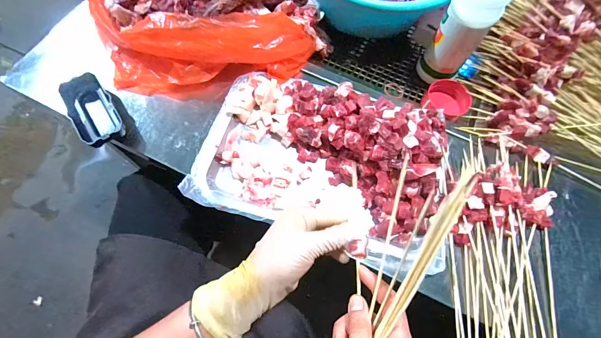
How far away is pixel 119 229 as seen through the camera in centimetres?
41.9

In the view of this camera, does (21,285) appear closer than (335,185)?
No

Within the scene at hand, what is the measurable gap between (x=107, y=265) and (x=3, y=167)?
2.860 ft

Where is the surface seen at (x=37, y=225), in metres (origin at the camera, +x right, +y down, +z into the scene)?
(-0.860, 0.184, 0.958)

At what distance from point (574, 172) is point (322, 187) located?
0.36 meters

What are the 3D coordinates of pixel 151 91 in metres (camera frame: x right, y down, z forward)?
(-0.221, -0.115, 0.434)

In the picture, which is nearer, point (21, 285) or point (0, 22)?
point (21, 285)

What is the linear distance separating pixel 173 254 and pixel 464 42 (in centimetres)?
50.1

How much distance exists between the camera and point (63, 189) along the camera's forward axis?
3.116ft

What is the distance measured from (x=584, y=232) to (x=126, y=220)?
2.065 feet

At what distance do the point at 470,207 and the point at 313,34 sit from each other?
33.3cm

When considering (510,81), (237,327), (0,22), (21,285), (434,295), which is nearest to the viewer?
(237,327)

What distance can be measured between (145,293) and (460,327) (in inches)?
15.18

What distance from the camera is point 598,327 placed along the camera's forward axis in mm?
344

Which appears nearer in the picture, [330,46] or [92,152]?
[330,46]

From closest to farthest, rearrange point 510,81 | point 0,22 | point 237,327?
point 237,327
point 510,81
point 0,22

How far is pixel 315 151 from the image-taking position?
0.40 metres

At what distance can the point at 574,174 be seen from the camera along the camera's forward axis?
0.42 meters

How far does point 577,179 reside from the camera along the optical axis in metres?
0.41

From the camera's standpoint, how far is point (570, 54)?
0.40 metres

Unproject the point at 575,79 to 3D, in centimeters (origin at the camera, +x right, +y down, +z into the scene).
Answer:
(39.1, -12.7, 41.7)

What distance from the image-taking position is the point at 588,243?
1.258ft

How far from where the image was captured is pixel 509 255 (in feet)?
1.16
